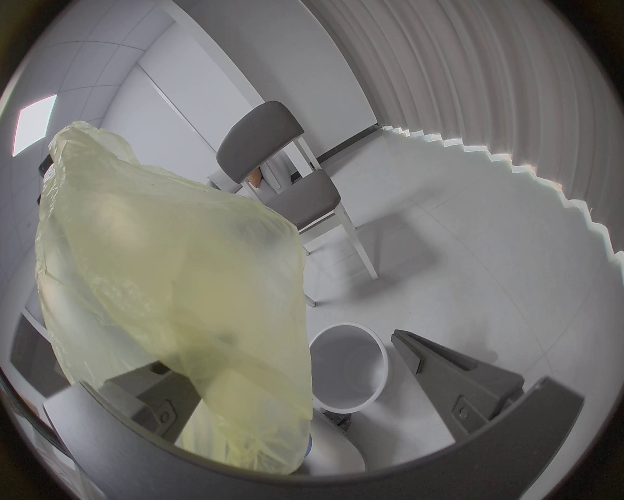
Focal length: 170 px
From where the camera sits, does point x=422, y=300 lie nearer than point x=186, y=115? yes
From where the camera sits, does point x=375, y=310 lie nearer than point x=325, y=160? yes
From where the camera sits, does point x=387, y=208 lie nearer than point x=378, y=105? yes
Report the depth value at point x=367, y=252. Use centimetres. Its depth is about 83.3 centimetres.
